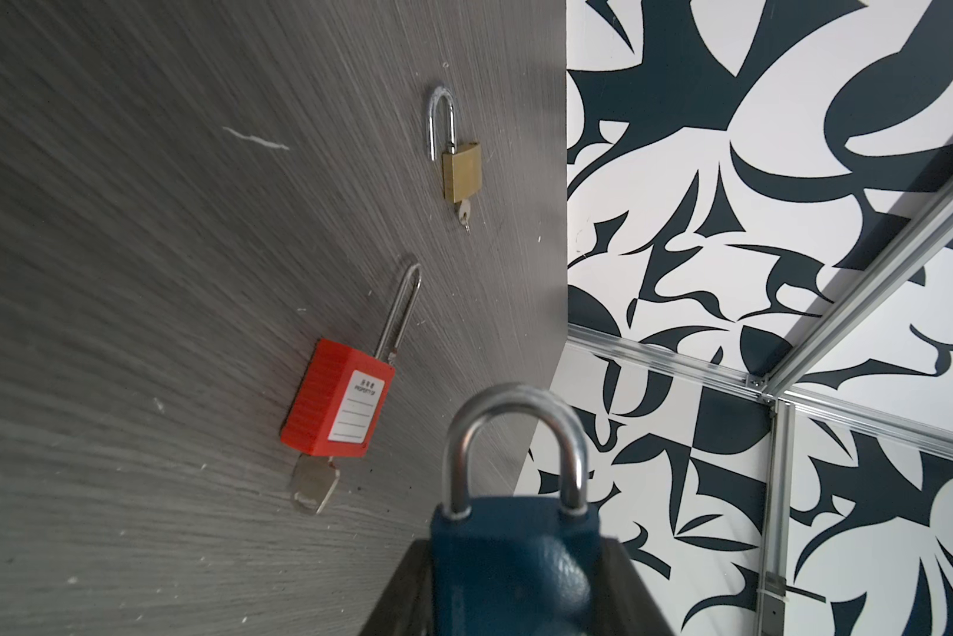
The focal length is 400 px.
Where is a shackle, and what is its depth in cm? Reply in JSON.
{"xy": [502, 399], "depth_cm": 8.5}
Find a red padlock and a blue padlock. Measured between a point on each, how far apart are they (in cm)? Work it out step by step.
Red padlock: pixel (333, 416), depth ≈ 17.3 cm
Blue padlock: pixel (514, 549), depth ≈ 8.3 cm
Gap across the image ≈ 7.9 cm
Depth gap = 17.3 - 8.3 = 9.0 cm
Total distance = √(gap across the image² + depth gap²) = √(7.9² + 9.0²) = 12.0 cm
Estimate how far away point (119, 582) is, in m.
0.127
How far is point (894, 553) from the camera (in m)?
0.661
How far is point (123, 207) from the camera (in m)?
0.105
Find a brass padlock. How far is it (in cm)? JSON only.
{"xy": [459, 158], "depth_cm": 24.0}
